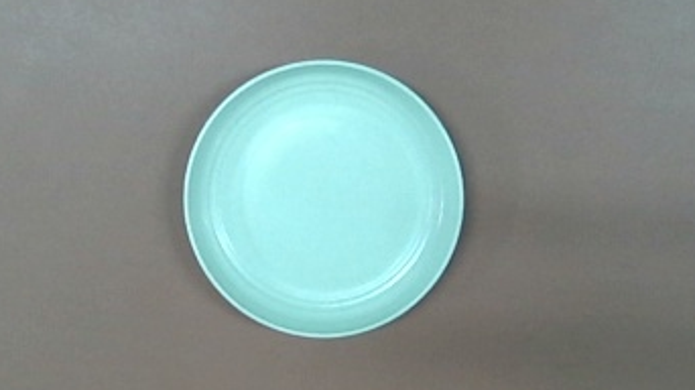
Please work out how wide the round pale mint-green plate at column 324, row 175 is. Approximately 19.8 cm.
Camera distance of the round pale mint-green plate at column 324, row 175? I'd say 58.0 cm.
